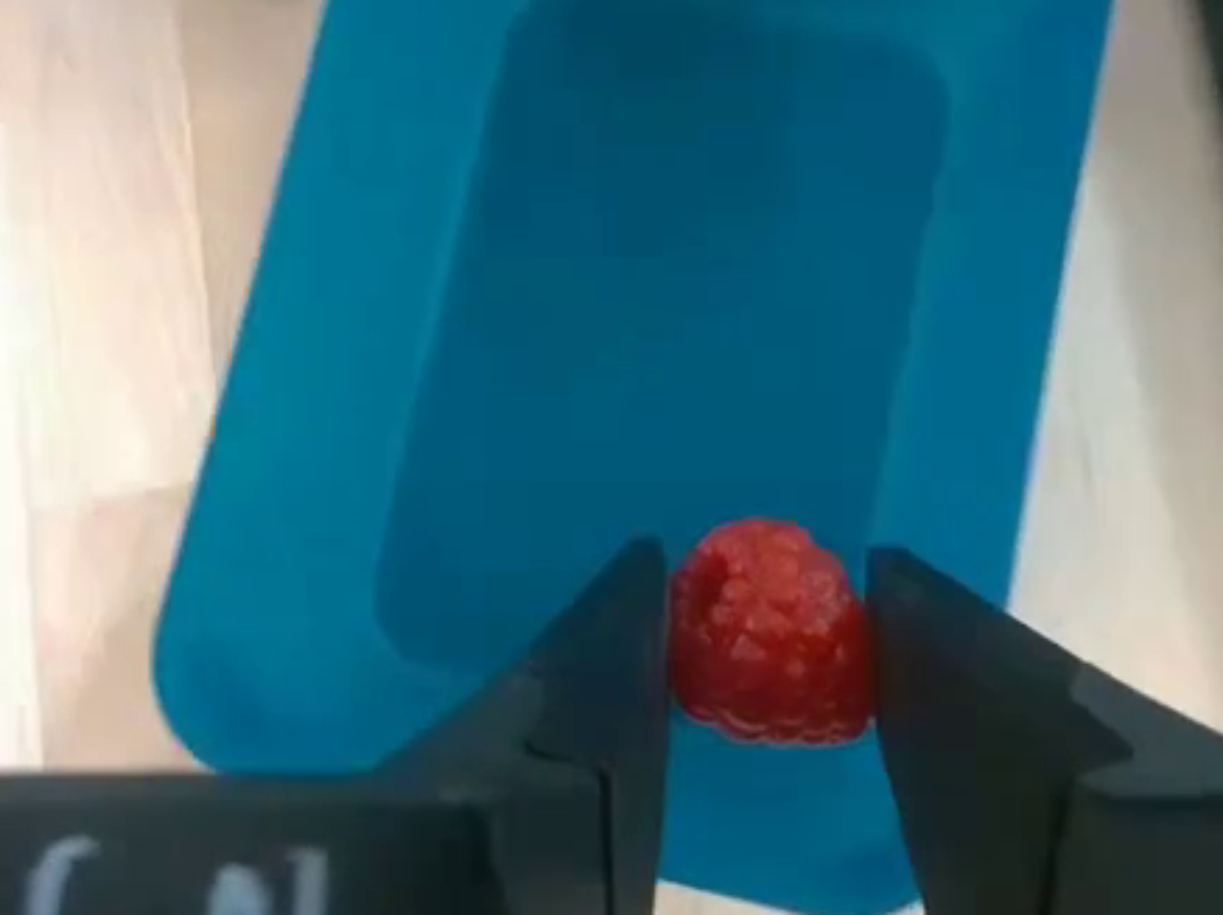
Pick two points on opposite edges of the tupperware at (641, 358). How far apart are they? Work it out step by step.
Actual size ≈ 13.4 cm
Opposite edges: (233, 358), (1048, 358)
Size in the image = 1048 - 233 = 815 px
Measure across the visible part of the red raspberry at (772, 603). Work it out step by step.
Actual size ≈ 2.4 cm
Opposite edges: (772, 521), (772, 742)
Size in the image = 742 - 521 = 221 px
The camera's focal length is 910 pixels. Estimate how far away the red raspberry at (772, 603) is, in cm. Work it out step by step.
Distance from the camera = focal length · actual size / size in the image = 910 · 2.4 / 221 = 9.9 cm
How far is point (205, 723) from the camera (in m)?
0.141
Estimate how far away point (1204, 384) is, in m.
0.212
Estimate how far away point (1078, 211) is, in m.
0.215
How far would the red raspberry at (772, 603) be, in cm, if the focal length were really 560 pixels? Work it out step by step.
Distance from the camera = focal length · actual size / size in the image = 560 · 2.4 / 221 = 6.1 cm
